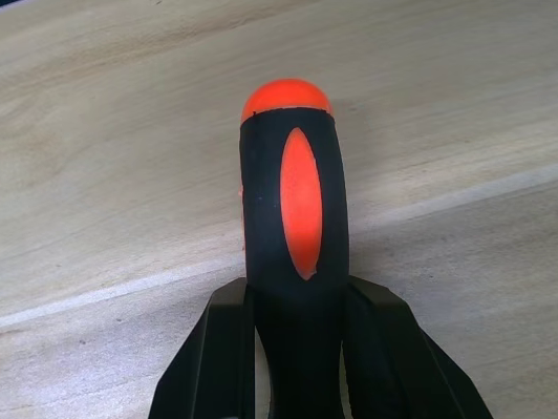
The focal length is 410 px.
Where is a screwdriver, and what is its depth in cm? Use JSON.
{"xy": [295, 208], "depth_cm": 8.8}
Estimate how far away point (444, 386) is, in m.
0.064
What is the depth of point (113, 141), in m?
0.135
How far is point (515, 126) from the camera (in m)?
0.116
